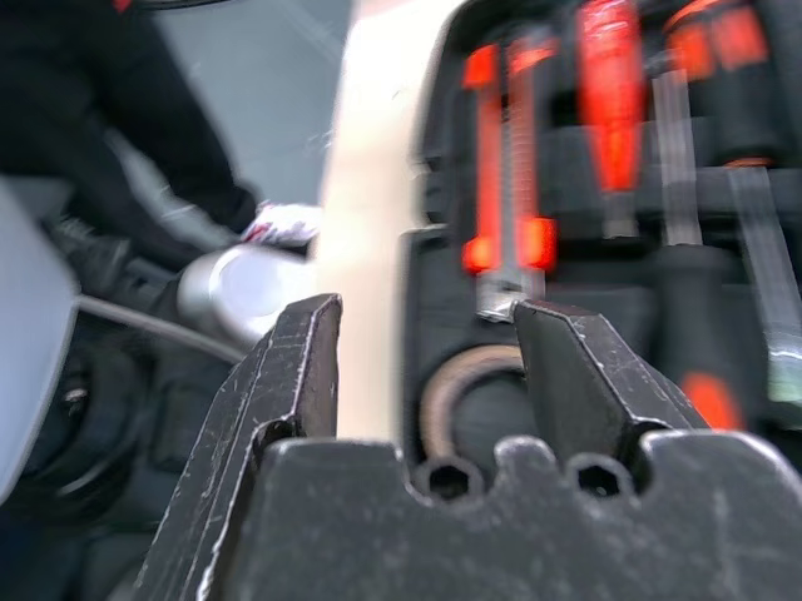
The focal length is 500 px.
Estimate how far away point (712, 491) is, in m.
0.055
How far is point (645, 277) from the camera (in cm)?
17.0
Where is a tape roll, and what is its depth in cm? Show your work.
Position in the image: (471, 366)
Edge pixels: (422, 441), (503, 345)
Apparent span = sqrt((503 - 422)^2 + (441 - 345)^2) = 126 px
Actual span ≈ 4.3 cm
Distance = focal length * actual span / apparent span = 500 * 4.3 / 126 = 17.1 cm
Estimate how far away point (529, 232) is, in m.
0.190
